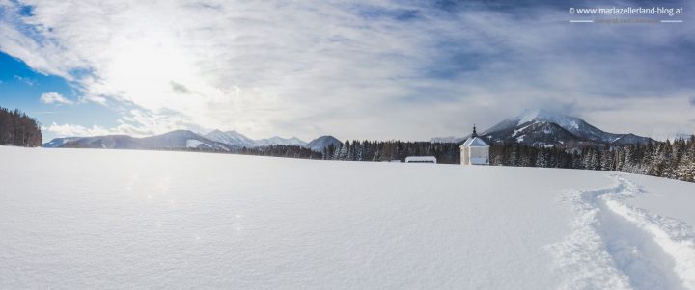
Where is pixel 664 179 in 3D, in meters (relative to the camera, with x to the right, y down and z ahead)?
(26.67, 2.92, 31.30)

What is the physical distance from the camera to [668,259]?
895 centimetres

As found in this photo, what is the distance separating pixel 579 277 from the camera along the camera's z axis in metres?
7.48

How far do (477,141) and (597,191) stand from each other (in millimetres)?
46452

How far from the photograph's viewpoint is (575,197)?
15898mm

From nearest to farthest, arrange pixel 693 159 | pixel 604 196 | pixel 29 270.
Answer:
pixel 29 270 < pixel 604 196 < pixel 693 159

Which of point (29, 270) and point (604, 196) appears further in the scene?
point (604, 196)

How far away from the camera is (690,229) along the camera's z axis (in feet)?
34.9

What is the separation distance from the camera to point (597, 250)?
9.01 m

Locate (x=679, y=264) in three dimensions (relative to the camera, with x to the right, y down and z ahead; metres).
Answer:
(7.55, 2.73, 8.48)

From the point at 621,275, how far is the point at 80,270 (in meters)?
10.6

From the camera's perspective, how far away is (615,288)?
23.4ft

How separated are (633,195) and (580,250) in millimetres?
12750

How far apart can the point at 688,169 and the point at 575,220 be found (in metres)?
85.7

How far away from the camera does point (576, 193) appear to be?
17.4 metres

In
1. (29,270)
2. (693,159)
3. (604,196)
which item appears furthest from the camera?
(693,159)

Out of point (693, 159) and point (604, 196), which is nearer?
point (604, 196)

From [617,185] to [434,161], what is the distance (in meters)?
51.2

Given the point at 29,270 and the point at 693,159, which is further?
the point at 693,159

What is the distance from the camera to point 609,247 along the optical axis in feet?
31.7

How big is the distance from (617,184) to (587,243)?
17.5 m

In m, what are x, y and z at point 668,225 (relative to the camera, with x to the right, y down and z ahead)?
(9.50, 2.40, 11.02)

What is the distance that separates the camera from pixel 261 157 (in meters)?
56.6
